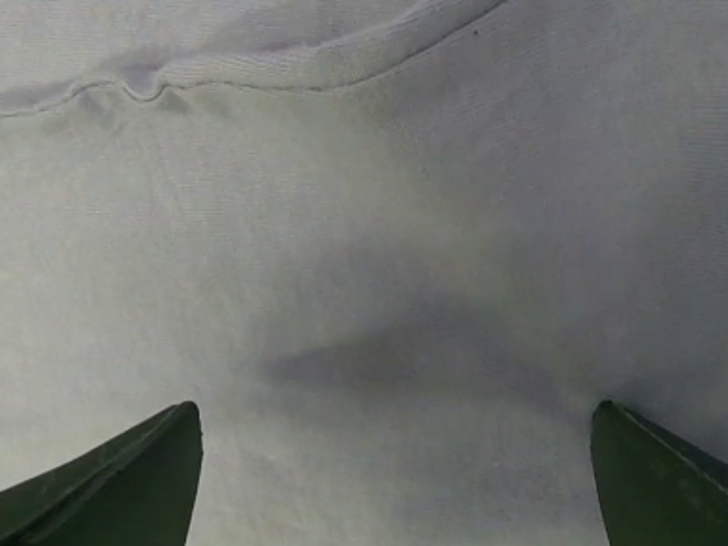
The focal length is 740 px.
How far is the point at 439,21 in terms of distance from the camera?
0.129 metres

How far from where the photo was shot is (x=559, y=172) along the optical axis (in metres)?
0.133

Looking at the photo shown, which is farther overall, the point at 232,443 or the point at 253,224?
the point at 232,443

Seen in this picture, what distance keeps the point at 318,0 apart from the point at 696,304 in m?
0.087

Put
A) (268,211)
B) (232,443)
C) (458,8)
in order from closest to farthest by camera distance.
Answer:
(458,8), (268,211), (232,443)

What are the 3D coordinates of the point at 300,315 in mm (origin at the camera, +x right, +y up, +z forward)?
(-14, -9, 159)

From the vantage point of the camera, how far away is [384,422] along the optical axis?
0.163 meters

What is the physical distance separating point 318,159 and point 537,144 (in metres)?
0.041

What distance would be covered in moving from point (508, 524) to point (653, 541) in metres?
0.060

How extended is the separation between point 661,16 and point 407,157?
49 millimetres

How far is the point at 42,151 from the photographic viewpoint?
6.35 inches

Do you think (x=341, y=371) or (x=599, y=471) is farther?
(x=341, y=371)

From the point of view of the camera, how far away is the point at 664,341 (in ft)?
0.449

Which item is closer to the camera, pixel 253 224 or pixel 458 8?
pixel 458 8

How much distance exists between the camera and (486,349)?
149mm

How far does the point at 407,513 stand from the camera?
0.171 metres

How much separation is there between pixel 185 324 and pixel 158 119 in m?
0.045

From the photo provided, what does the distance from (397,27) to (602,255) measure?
0.055 meters

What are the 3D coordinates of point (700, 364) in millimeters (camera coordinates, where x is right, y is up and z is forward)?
(64, -17, 136)

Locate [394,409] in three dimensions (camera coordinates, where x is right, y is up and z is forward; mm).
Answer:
(7, -30, 161)

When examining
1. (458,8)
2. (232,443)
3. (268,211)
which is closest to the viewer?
(458,8)

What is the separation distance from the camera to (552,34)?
124 mm

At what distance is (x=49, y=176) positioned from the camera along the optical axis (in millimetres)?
163
